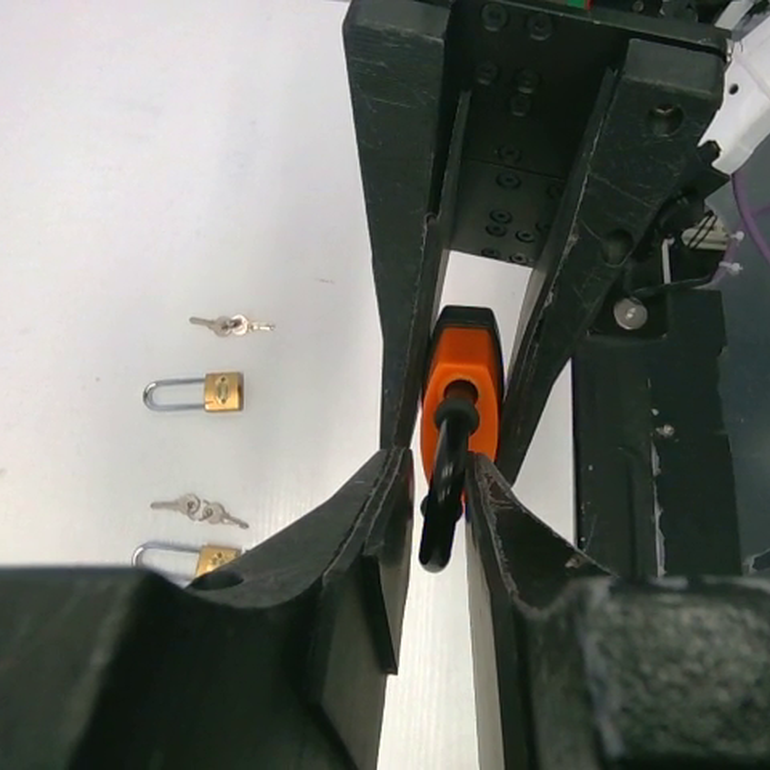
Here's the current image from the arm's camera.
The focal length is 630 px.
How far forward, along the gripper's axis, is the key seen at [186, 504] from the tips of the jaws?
14.6 centimeters
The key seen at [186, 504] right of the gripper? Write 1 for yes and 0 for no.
0
